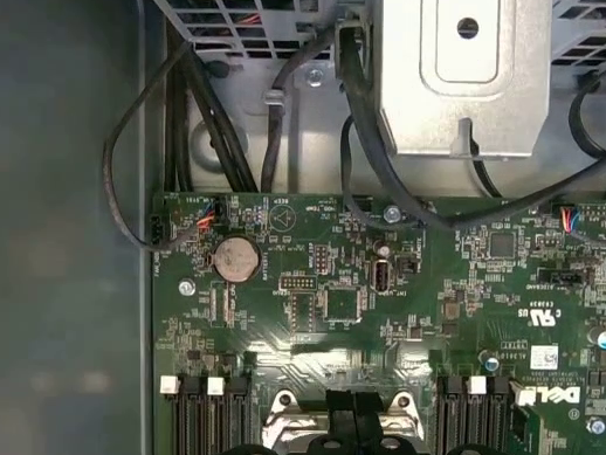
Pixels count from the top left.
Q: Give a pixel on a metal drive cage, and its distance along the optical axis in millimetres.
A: 468,53, 131 millimeters
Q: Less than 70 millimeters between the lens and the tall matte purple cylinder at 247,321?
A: tall matte purple cylinder not visible
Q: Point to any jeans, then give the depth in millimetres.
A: no jeans visible
